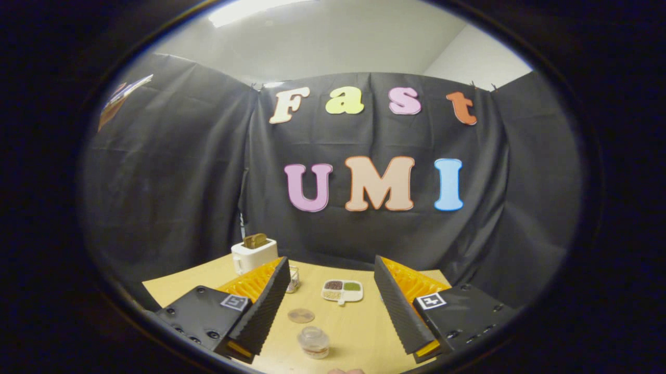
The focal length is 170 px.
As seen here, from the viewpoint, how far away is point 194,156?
0.768m

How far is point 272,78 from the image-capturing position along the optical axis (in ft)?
3.616

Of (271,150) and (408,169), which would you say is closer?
(408,169)

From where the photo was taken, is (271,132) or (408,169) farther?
(271,132)

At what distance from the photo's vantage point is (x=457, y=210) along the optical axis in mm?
716

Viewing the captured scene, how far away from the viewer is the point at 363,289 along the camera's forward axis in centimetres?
56.7

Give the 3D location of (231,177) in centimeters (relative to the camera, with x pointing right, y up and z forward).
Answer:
(-75.5, 12.9, 104.3)

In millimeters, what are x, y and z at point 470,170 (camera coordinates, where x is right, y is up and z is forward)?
(706, 144, 701)

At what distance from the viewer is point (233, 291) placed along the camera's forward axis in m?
0.075

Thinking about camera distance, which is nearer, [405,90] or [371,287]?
[371,287]

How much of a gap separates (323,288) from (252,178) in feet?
3.070

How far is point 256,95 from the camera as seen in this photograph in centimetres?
114.1

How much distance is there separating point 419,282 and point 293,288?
2.060ft

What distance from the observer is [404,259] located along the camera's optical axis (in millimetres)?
789

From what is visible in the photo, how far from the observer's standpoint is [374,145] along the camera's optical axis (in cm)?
85.4

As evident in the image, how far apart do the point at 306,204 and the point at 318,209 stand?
8.2 cm

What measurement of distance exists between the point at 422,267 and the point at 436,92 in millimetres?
1183

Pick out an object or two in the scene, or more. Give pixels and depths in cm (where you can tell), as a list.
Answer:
- small clear cup [312,341]
- white toaster [254,255]: 58.0 cm
- round brown coaster [301,315]: 40.7 cm
- wooden table [364,332]
- white divided dish [342,291]: 54.5 cm
